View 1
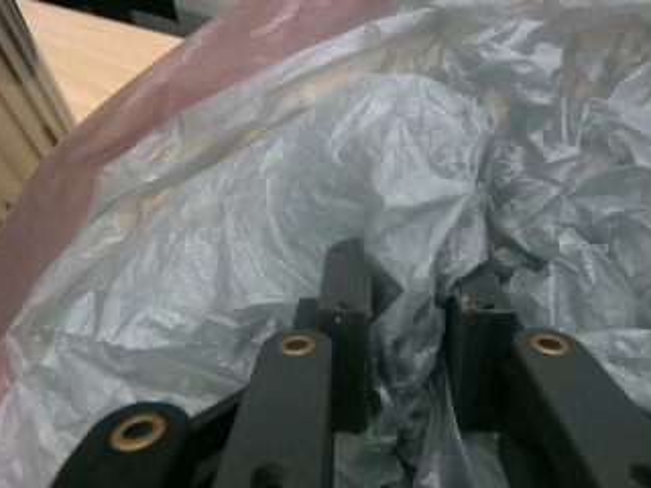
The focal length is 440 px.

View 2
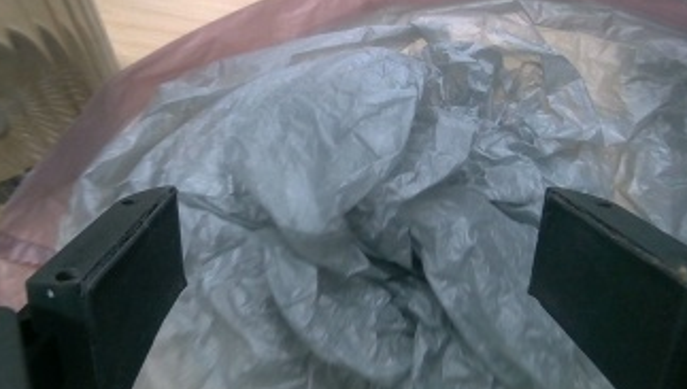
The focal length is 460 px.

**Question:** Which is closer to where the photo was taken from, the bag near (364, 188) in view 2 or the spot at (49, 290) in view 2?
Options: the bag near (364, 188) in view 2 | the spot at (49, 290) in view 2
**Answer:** the spot at (49, 290) in view 2

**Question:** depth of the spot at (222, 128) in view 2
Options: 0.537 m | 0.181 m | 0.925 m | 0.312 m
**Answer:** 0.181 m

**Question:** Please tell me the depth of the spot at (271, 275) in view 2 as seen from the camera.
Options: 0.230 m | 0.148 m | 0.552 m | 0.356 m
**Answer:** 0.148 m

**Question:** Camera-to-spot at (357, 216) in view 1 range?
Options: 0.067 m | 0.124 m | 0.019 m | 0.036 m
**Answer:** 0.124 m

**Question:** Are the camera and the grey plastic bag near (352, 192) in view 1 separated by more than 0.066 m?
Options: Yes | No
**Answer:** Yes

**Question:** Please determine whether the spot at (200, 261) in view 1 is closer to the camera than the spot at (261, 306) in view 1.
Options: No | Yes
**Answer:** No

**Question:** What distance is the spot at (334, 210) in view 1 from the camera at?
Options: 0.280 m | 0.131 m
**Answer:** 0.131 m

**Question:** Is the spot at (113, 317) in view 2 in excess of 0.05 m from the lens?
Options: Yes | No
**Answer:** Yes

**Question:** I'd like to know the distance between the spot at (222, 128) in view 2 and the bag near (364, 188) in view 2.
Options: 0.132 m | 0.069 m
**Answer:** 0.069 m

